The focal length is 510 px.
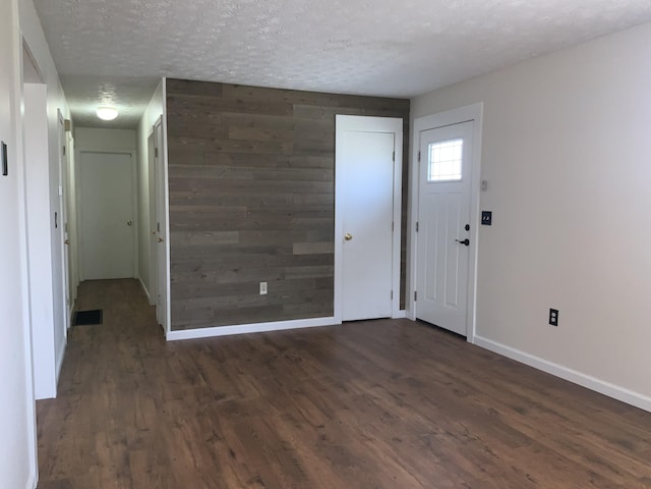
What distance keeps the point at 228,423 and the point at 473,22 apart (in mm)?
2818

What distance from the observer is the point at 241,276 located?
196 inches

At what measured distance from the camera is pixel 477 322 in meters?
4.61

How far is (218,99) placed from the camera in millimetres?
4770

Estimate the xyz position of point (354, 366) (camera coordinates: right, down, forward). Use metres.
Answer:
(0.23, 0.97, 4.07)

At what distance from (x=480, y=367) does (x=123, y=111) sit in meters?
5.14

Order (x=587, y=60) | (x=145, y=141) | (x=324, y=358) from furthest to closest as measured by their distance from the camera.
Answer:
(x=145, y=141) > (x=324, y=358) > (x=587, y=60)

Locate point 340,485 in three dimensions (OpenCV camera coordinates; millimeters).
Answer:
(68, 1117, 2361)

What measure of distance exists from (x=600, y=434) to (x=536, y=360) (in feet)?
3.69

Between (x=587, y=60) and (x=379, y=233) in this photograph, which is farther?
(x=379, y=233)

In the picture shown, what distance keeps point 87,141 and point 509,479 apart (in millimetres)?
7688

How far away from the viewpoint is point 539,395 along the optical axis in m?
3.44

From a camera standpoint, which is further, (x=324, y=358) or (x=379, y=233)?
(x=379, y=233)

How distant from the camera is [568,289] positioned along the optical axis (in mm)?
3711

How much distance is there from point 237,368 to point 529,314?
2356 millimetres

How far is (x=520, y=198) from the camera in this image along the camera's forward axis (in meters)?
4.10

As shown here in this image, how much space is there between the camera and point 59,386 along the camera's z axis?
142 inches

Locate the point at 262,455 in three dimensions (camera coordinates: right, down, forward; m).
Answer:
(-0.32, 1.09, 2.64)

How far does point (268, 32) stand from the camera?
3.29 meters

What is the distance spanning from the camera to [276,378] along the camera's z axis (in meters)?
3.78

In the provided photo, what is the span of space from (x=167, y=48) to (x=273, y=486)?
9.77ft

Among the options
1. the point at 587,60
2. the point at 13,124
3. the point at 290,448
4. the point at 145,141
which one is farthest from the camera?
the point at 145,141

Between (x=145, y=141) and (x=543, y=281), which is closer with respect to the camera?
(x=543, y=281)
